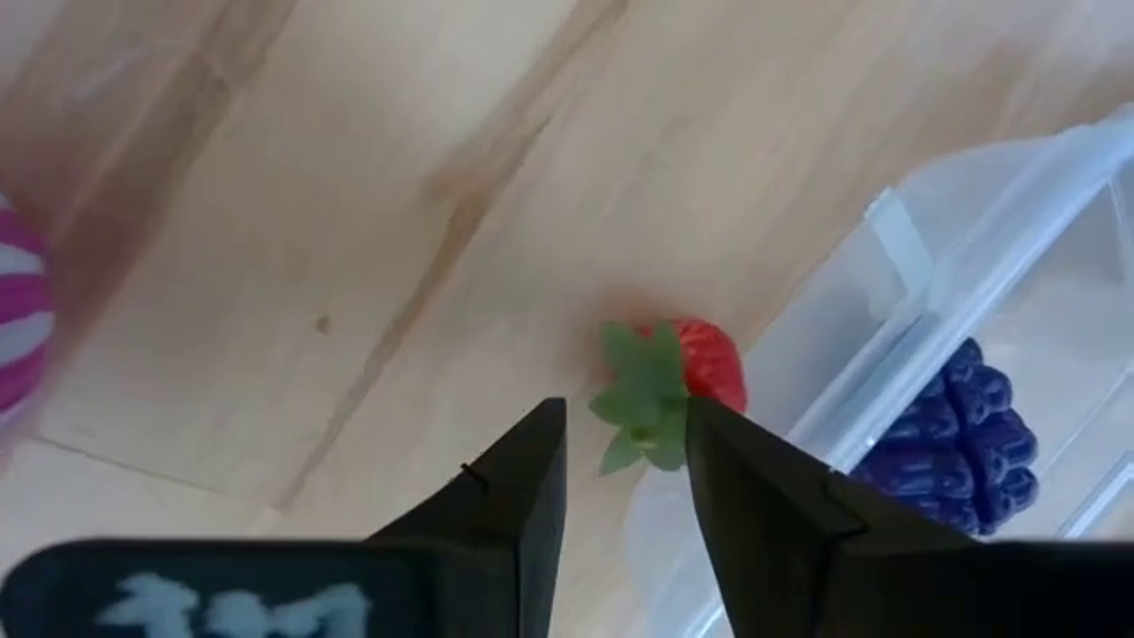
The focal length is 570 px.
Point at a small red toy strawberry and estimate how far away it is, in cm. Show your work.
Pixel: (675, 360)
Opposite edges: (594, 399), (744, 391)
Apparent size = sqrt((744 - 594)^2 + (399 - 391)^2) = 150 px
Actual size: about 3.6 cm
Distance = focal length * actual size / apparent size = 570 * 3.6 / 150 = 13.7 cm
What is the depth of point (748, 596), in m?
0.076
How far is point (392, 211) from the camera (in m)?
0.112
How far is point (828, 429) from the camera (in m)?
0.115
